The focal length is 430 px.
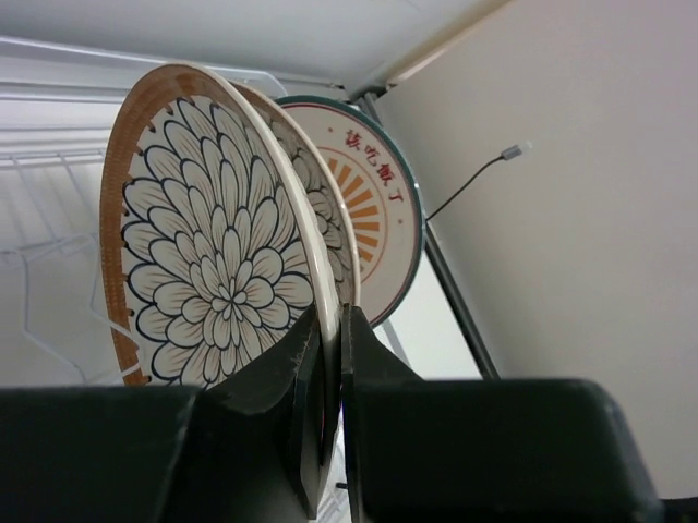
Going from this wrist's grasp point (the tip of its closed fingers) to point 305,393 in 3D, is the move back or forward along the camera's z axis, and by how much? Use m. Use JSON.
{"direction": "back", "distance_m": 0.071}

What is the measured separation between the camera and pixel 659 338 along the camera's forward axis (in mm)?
781

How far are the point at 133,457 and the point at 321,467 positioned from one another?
9.4 centimetres

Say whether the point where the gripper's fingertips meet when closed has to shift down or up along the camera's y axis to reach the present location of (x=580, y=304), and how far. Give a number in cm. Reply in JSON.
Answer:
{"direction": "down", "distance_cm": 6.6}

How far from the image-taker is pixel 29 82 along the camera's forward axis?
12.84 inches

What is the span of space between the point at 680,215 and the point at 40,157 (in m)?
0.883

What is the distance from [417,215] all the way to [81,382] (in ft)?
0.849

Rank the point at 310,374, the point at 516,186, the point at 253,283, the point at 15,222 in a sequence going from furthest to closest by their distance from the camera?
the point at 516,186
the point at 15,222
the point at 253,283
the point at 310,374

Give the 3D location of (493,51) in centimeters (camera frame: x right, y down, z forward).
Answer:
(26.5, -39.6, 79.9)

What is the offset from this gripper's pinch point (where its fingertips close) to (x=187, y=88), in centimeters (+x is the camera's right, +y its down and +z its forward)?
(-5.9, -8.7, 2.0)

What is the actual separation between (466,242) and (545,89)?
330 millimetres

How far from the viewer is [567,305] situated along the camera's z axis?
2.804 ft

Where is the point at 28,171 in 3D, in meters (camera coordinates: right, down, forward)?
(-0.234, -0.065, 0.305)

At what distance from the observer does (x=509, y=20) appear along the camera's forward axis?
77.0 centimetres

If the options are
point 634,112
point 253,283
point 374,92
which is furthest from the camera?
point 374,92

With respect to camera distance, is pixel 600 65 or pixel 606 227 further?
pixel 606 227

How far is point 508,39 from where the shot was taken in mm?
781

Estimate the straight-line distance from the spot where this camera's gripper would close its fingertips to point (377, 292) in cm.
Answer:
19.0

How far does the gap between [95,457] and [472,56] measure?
924 mm

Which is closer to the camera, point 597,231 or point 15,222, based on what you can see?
point 15,222

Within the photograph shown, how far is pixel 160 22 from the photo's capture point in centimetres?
42.3

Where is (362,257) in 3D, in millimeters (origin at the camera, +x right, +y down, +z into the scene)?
(8, -3, 345)

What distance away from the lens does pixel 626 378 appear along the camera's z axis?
32.70 inches

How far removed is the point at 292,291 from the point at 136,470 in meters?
0.135

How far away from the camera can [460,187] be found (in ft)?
2.964

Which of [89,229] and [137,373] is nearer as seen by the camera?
[137,373]

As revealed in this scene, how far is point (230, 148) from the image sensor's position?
0.168 m
